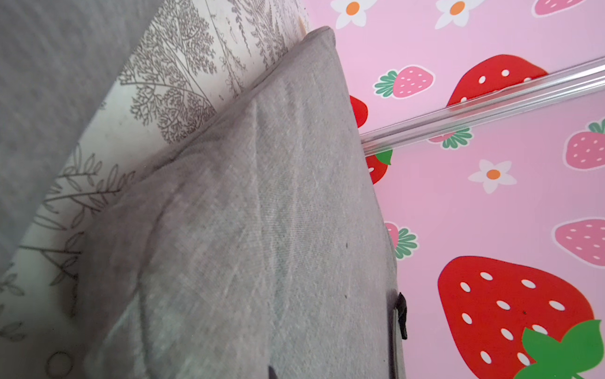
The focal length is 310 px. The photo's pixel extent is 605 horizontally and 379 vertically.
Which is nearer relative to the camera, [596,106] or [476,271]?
[476,271]

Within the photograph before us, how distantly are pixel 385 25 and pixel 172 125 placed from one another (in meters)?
0.481

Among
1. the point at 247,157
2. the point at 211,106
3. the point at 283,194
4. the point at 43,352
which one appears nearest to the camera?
the point at 43,352

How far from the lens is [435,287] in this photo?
1.803ft

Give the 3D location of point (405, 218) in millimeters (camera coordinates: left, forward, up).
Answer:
(-183, 621, -52)

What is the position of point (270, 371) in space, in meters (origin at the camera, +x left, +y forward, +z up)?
(0.009, 0.085, -0.047)

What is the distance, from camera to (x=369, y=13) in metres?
0.498

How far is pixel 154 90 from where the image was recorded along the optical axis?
4.50 inches

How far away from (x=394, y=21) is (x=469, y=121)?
25.2 cm

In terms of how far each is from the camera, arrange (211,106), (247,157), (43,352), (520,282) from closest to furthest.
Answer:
(43,352) < (247,157) < (211,106) < (520,282)

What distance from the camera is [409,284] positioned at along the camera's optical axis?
0.565 meters

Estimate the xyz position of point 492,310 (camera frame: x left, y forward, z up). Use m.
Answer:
(-0.269, 0.509, -0.166)

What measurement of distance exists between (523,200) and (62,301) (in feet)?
2.101

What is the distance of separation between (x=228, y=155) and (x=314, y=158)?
0.294 feet

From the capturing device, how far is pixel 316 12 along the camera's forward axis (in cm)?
48.5

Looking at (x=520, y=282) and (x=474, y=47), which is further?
(x=474, y=47)

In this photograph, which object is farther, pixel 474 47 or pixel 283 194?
pixel 474 47

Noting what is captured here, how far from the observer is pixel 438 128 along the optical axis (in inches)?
26.23

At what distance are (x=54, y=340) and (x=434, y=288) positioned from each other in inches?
22.26

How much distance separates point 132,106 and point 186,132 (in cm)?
2.8

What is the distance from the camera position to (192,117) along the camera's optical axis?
13.5cm

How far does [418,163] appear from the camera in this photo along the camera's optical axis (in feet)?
2.183

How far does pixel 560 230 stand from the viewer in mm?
530
